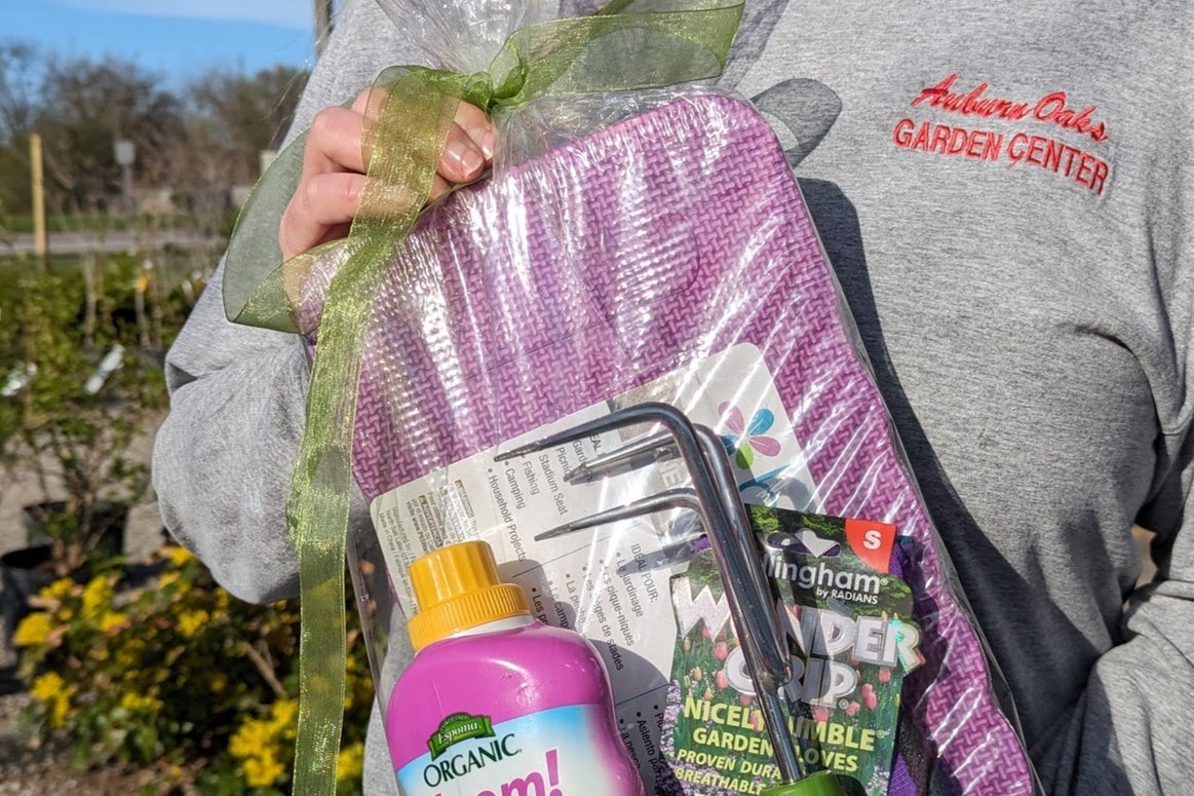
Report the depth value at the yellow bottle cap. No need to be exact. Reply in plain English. 76 cm, roughly.
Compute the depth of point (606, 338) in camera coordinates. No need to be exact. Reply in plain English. I'd estimate 80 cm.
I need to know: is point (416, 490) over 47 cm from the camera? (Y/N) Y
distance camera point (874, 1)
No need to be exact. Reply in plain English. 85 cm or so.
